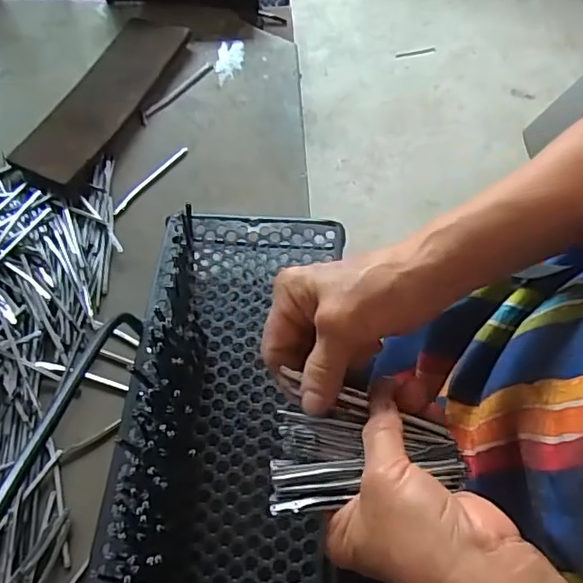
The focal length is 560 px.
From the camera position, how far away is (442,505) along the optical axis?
269 millimetres

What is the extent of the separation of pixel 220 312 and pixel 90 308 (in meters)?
0.15

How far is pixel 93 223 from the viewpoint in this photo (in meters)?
0.54

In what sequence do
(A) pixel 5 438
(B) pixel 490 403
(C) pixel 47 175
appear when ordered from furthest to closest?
(C) pixel 47 175, (A) pixel 5 438, (B) pixel 490 403

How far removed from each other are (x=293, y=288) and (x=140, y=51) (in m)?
0.44

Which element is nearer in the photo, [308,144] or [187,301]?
[187,301]

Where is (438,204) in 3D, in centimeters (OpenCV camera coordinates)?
(31.9, -18.9, 121.1)

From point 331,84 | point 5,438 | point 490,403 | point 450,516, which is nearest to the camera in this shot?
point 450,516

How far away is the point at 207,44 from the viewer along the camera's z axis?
653 millimetres

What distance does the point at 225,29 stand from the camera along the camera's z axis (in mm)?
668

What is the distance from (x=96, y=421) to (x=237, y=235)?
19.3 cm

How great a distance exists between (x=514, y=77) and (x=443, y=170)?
1.090 ft

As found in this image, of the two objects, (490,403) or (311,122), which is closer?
(490,403)

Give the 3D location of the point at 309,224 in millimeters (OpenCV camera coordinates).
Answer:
(14, -54, 449)

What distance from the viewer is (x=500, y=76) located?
52.30 inches

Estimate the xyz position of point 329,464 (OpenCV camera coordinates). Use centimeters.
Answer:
(2.1, 9.5, 31.0)

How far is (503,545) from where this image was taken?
0.26 m

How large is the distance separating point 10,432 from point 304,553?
26.3cm

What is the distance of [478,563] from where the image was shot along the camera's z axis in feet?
0.83

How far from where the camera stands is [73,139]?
57.9 cm

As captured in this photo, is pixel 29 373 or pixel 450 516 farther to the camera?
pixel 29 373

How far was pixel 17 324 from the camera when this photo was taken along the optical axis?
491mm

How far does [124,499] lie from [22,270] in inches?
9.96
